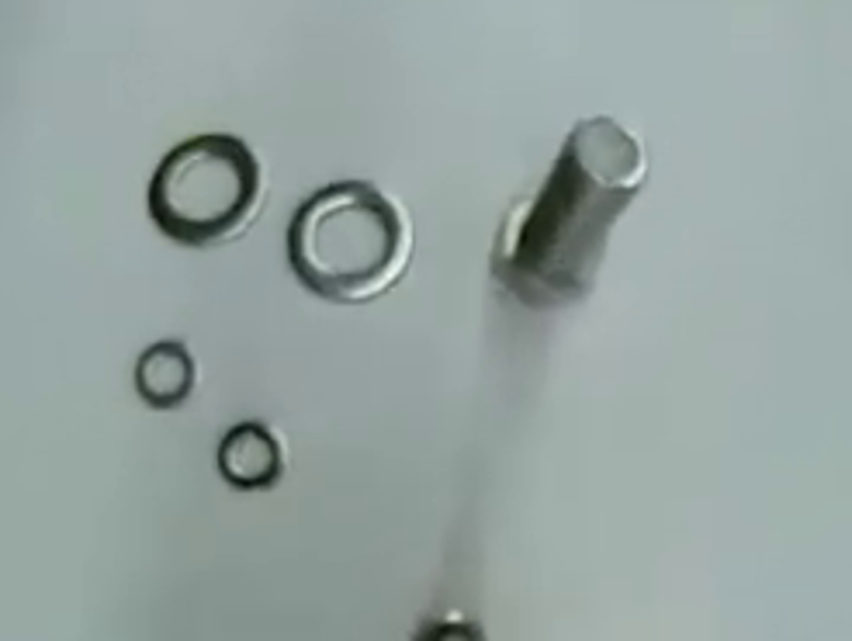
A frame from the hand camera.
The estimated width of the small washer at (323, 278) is three centimetres.
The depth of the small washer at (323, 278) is twenty centimetres.
